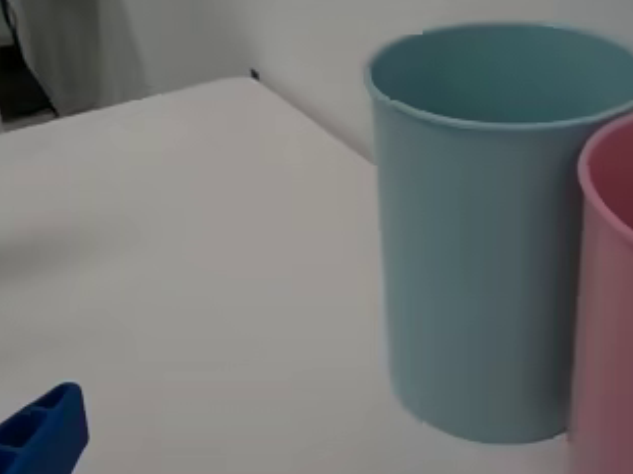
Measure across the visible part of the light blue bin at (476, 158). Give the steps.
Physical size ≈ 25.9 cm
Opposite edges: (421, 417), (523, 26)
Apparent size = sqrt((523 - 421)^2 + (417 - 26)^2) = 404 px
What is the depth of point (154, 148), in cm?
88.8
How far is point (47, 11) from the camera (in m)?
2.24
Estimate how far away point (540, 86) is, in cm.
52.3
